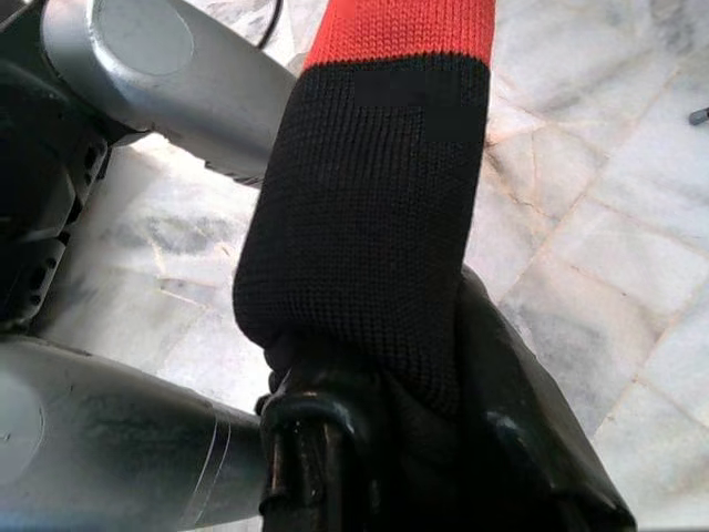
As far as I can tell, the black garment at (366, 212) is 6 cm from the camera.
As far as I can tell, the surface at (653, 120) is 91 cm from the camera.
As far as I can tell, the surface at (114, 472) is 23 cm from the camera.
As far as I can tell, the surface at (439, 214) is 6 cm from the camera.
As far as I can tell, the surface at (219, 384) is 86 cm from the camera.
